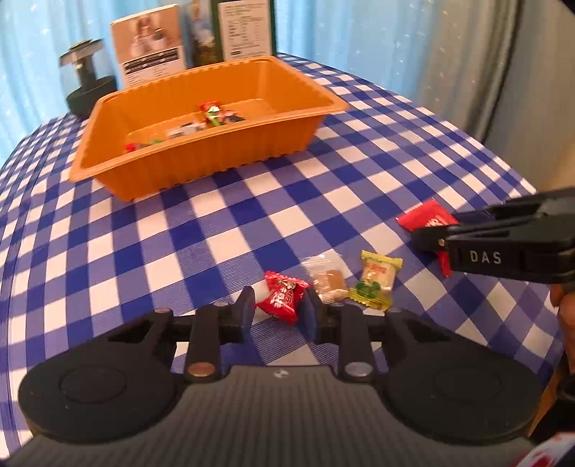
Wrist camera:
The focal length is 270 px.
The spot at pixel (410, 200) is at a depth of 9.6 inches.
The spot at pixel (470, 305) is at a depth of 6.5 inches.
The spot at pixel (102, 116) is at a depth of 10.7 inches.
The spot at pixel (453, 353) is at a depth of 2.3 inches.
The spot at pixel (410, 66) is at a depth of 32.7 inches.
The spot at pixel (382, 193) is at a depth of 9.9 inches.
